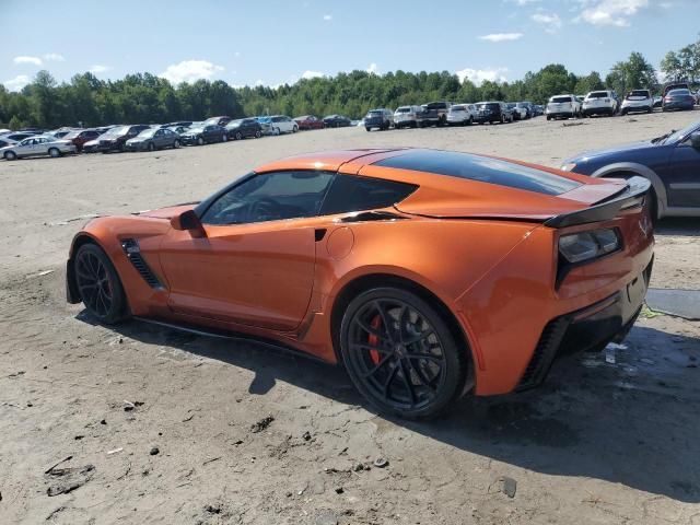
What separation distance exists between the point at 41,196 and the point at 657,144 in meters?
13.9

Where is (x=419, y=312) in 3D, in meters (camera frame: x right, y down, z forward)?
(0.35, 0.25, 2.96)

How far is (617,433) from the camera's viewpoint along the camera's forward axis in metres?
2.92

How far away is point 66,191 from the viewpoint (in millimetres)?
15477

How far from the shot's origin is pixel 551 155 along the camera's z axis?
1520 centimetres

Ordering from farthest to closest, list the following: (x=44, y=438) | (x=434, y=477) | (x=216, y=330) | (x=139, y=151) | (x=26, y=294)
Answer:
1. (x=139, y=151)
2. (x=26, y=294)
3. (x=216, y=330)
4. (x=44, y=438)
5. (x=434, y=477)

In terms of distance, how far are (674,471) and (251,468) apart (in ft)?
6.38

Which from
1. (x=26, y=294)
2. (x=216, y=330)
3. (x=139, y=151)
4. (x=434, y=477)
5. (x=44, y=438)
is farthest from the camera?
(x=139, y=151)

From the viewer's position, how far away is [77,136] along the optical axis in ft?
127

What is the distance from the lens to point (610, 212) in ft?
9.55

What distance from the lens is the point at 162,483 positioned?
9.14 ft

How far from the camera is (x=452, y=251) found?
113 inches

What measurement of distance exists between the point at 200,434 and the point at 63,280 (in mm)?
4146

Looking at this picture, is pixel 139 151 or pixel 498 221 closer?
pixel 498 221

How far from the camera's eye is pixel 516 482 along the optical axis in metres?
2.62

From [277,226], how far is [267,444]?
1.29m

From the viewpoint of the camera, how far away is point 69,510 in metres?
2.65

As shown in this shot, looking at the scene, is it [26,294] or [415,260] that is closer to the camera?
[415,260]

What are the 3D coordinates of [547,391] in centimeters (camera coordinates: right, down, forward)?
(113, 74, 337)

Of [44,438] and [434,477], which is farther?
[44,438]

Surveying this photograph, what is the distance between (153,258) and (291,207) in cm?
130

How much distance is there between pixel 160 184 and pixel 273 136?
111ft

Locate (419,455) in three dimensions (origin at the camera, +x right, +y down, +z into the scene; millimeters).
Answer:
(341, 947, 2879)
